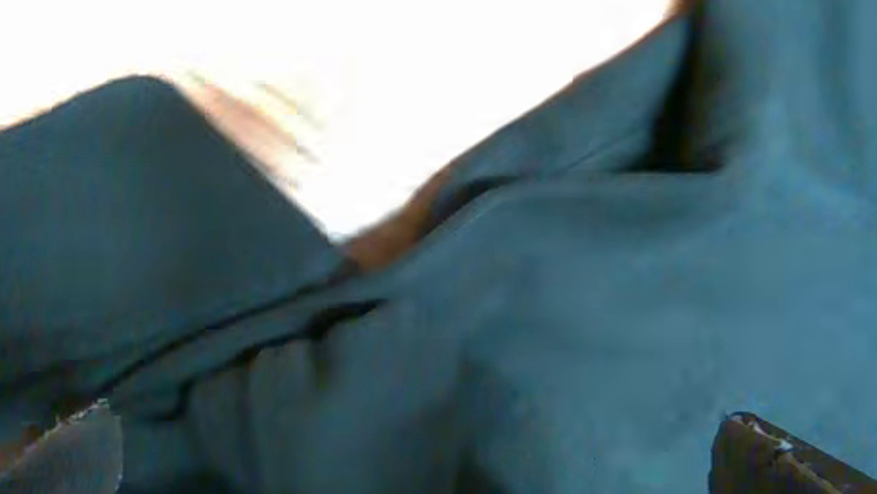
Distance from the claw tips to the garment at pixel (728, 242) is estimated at 137 millimeters.
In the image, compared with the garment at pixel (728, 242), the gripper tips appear lower.
